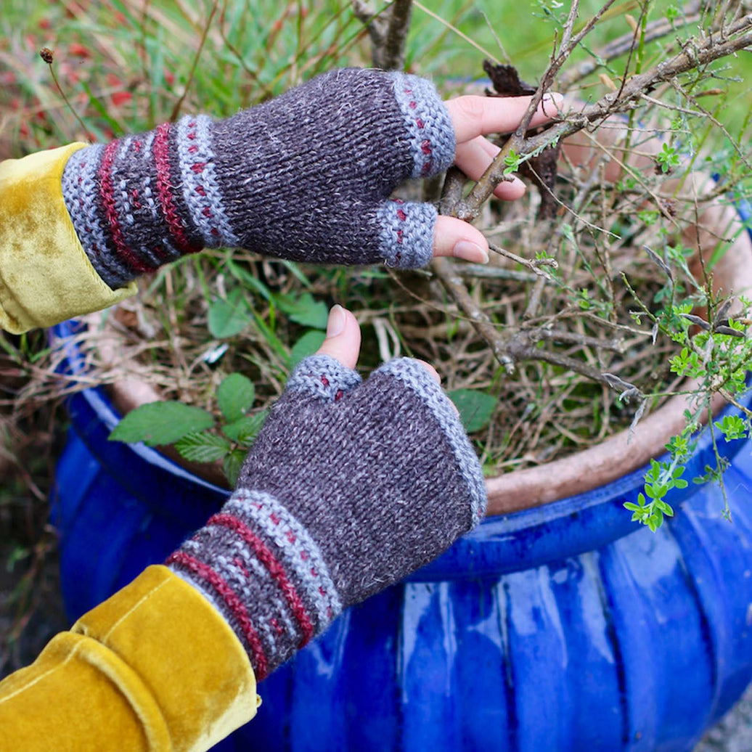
In the actual world, the green leaf at [161, 423] is how far from the small green plant at [201, 425]? In centimeters, please. No need to be exact.
2 cm.
Along the viewing direction, how far away is the surface at [435, 417]? In centimeters, please. No need to be exact.
56 cm.
is the surface at [250, 580] behind the green leaf at [161, 423] depth-wise
True or false?
False.
What distance separates the small green plant at [201, 425] from the camera? In centimeters, please. No need to be exact.
63 cm.
Please tell me whether the surface at [100, 354] or the knitted fingerless mitt at [270, 180] is farther from the camera.
The surface at [100, 354].
what is distance of the surface at [406, 83] to the camera
In centimeters, please. No need to be exact.
57 cm.
